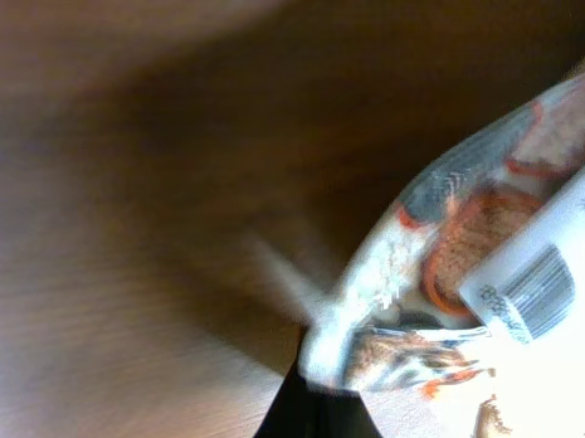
Q: Could you tell me the width of the barcode label located at (539, 291) in centimeters?
A: ~1.1 cm
